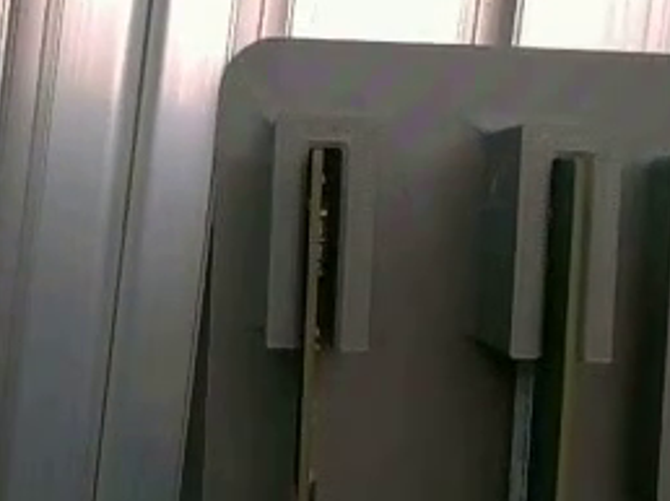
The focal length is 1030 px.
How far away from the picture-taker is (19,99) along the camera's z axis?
17.7cm

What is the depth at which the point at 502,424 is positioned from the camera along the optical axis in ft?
0.58

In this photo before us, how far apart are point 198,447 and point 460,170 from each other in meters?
0.07

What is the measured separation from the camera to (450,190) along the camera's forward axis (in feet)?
0.58

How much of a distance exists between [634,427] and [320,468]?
5.4cm

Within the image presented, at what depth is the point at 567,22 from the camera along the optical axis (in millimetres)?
184

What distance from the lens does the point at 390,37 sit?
0.18 meters

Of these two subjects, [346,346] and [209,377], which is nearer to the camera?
[346,346]

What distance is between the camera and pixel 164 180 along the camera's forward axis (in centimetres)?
17.8

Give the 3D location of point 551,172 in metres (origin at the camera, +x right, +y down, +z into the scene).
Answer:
(0.032, -0.012, 0.156)

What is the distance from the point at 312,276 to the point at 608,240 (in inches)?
1.73

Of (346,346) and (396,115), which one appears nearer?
(346,346)

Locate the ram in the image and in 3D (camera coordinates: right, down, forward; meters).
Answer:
[310, 388], at (-0.004, 0.021, 0.159)

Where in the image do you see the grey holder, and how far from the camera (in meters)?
[434, 128], 0.176 meters

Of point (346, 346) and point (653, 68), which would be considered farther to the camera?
point (653, 68)

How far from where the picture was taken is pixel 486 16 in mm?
184

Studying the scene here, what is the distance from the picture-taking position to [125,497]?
17.9cm

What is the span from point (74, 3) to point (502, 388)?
10.0 cm

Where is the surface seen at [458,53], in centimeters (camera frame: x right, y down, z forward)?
(2.1, -3.4, 17.7)
